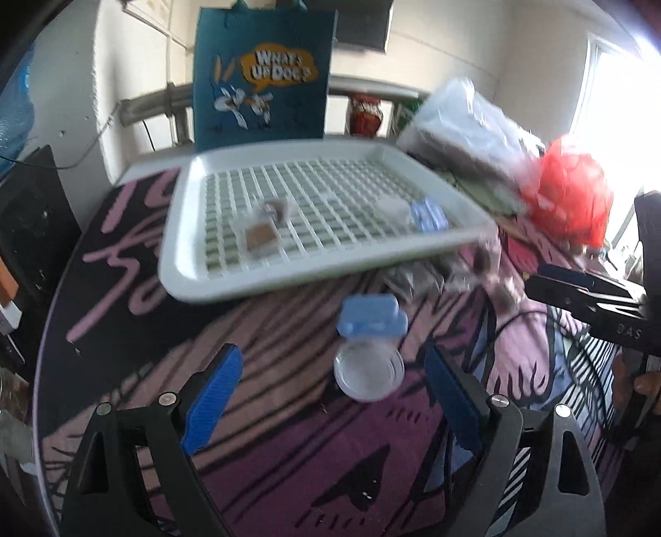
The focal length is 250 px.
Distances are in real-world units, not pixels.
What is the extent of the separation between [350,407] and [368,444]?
25mm

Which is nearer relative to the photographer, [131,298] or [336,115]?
[131,298]

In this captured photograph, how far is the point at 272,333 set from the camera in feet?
0.523

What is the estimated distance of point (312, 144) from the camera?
0.336m

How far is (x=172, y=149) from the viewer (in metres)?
0.402

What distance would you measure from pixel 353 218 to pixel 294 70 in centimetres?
35.3

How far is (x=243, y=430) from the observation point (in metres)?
0.113

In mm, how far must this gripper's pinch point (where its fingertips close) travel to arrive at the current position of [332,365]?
26

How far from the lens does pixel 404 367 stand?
5.98 inches

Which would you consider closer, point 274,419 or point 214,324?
point 274,419

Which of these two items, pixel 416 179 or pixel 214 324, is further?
pixel 416 179

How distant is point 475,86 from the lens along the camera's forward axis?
1501mm

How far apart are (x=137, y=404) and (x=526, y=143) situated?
1.990ft

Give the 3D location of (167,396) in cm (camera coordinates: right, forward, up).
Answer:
(-5.6, 6.6, -4.0)

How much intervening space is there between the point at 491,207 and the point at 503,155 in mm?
152

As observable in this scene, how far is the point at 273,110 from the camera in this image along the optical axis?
39.4 centimetres

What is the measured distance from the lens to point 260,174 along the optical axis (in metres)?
0.296

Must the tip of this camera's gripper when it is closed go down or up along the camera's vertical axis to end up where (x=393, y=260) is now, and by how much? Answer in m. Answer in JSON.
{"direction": "up", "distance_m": 0.046}

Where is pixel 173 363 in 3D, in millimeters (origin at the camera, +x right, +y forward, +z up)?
(-101, 131, -55)

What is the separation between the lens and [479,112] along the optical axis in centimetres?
34.5

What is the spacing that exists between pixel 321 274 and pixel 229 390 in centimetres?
8.8

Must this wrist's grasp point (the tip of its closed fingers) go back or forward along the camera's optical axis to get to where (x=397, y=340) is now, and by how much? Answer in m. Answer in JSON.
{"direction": "forward", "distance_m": 0.036}

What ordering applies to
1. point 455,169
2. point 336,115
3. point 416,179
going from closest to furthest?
point 416,179 < point 455,169 < point 336,115

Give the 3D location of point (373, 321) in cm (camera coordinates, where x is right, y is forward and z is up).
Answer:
(2.4, 14.7, -2.6)

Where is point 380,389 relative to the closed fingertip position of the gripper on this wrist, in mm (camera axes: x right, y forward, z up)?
(29, 9, -32)

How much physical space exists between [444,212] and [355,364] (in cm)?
22.8

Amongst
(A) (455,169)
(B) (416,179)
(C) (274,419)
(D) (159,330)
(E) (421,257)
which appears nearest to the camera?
(C) (274,419)
